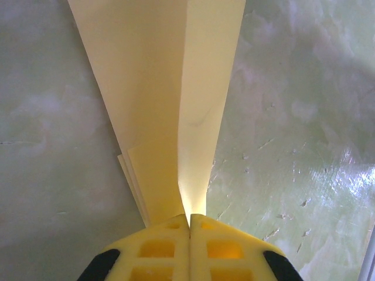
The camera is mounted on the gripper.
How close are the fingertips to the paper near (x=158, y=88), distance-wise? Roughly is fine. 5 cm
